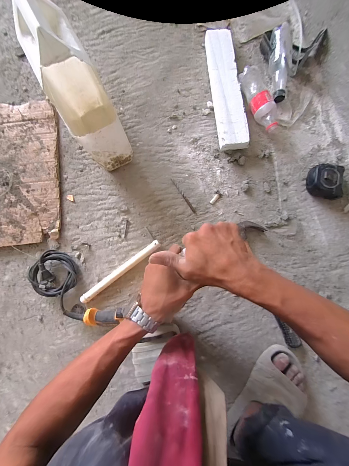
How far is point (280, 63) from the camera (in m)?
0.505
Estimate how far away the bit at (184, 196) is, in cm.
52.0
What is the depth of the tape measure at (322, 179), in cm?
49.8
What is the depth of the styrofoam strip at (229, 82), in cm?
53.2
